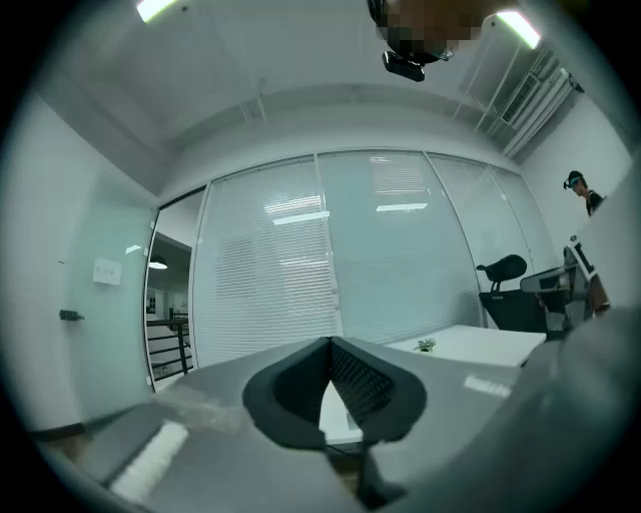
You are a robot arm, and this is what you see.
- pixel (390, 178) or pixel (350, 124) in front: pixel (390, 178)
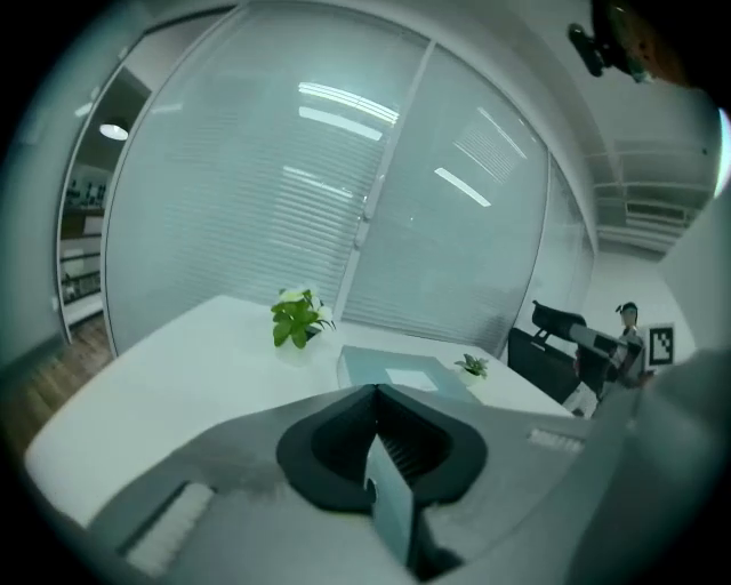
- pixel (447, 226) or pixel (265, 200) in front: pixel (265, 200)
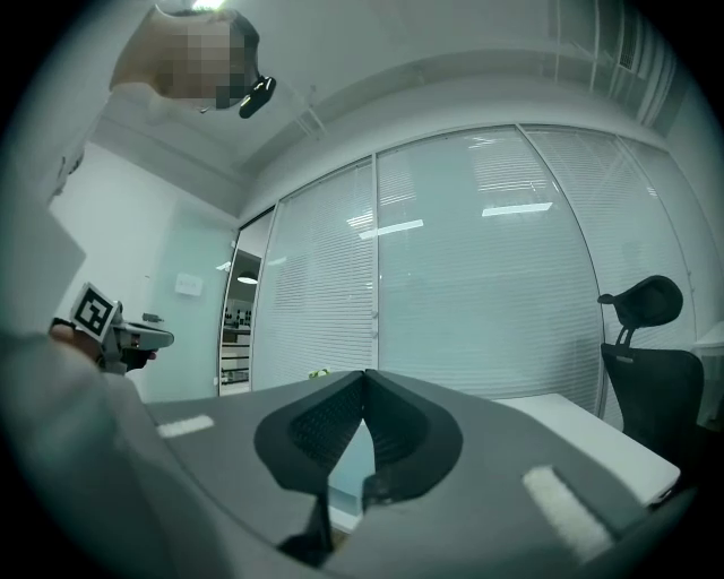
- pixel (264, 273) or pixel (300, 304) in front: pixel (300, 304)
